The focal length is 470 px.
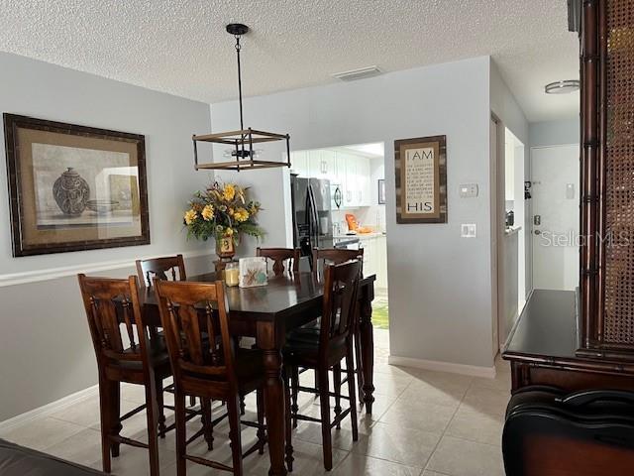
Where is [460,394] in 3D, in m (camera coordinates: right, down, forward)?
(1.02, 1.11, 3.38)

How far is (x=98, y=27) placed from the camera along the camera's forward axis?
2738 mm

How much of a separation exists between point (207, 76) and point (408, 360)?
2.86m

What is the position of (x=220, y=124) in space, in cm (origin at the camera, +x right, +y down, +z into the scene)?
(-98, -115, 479)

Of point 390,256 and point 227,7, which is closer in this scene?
point 227,7

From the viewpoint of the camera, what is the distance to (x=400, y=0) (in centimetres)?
253

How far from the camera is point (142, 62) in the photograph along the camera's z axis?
11.2 feet

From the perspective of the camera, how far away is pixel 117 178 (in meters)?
3.86

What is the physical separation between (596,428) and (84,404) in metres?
3.38

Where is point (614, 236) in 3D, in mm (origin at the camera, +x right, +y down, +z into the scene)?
(875, -4, 1391)

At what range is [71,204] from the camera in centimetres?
350

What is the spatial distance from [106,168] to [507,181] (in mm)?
4691

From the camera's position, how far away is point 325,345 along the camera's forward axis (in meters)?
2.44

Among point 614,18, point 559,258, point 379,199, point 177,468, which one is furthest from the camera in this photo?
point 379,199

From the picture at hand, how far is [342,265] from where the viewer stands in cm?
245

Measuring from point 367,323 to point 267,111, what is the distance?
2.38 metres

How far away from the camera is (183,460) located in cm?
228

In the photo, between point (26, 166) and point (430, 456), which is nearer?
point (430, 456)

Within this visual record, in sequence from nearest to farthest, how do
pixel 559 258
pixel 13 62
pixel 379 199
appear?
pixel 13 62 → pixel 559 258 → pixel 379 199

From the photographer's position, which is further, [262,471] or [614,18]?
[262,471]

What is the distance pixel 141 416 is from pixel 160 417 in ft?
1.59

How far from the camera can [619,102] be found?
137cm

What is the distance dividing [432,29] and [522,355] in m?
2.23
